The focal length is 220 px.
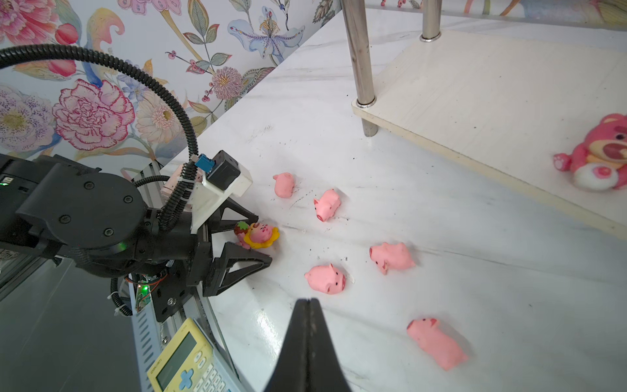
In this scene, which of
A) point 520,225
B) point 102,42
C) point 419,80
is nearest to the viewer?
point 520,225

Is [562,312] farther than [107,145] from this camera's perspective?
No

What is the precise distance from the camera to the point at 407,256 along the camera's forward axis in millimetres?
252

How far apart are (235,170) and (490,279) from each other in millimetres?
296

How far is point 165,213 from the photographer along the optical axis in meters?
0.239

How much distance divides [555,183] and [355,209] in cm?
20.5

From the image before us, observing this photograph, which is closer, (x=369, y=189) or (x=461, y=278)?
(x=461, y=278)

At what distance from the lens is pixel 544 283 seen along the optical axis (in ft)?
0.721

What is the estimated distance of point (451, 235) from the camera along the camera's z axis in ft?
0.884

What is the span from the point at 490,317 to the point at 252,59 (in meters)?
0.713

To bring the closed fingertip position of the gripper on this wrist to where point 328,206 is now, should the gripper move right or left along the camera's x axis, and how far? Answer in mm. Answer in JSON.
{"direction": "right", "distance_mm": 33}

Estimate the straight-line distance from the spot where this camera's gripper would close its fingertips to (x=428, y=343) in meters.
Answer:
0.185

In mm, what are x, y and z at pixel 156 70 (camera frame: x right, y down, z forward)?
(-354, -255, 520)

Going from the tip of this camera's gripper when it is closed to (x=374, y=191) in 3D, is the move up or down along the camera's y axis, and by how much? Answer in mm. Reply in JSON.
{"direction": "up", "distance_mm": 42}

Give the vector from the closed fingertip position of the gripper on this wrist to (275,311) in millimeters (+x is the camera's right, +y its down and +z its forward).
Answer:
(-39, 109, 202)

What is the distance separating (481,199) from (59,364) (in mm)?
706

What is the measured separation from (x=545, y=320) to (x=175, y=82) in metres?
0.748

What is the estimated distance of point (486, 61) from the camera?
29.8 cm

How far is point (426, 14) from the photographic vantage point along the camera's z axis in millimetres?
342

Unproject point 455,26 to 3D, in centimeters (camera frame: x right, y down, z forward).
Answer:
(31.2, -30.9, 45.5)

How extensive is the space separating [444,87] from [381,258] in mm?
235

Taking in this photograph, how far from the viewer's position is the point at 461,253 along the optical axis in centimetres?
25.6

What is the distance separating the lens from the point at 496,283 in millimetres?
232

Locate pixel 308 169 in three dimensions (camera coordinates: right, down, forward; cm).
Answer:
(0.6, -2.8, 40.1)

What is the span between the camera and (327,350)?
0.065m

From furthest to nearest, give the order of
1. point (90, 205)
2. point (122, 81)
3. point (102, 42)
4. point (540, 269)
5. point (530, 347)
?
point (122, 81) > point (102, 42) > point (540, 269) > point (530, 347) > point (90, 205)

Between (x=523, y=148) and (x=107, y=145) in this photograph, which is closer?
(x=523, y=148)
